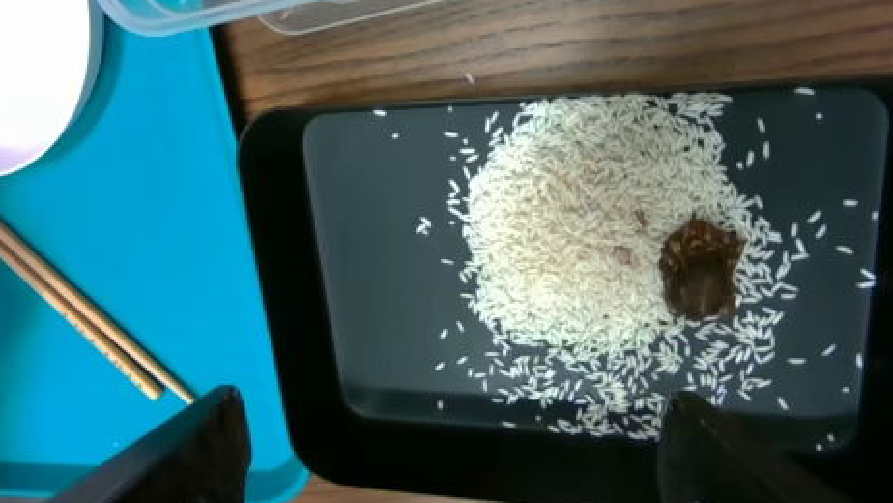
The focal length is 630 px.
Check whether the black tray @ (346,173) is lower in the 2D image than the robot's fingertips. No.
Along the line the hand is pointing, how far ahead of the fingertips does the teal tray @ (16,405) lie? 9.3 in.
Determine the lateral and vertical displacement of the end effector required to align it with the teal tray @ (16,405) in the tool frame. 11.1 in to the left, then 8.7 in down.
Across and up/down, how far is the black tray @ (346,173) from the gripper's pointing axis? 2.0 in to the left, then 1.7 in down.
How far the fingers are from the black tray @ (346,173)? 8.4 in.
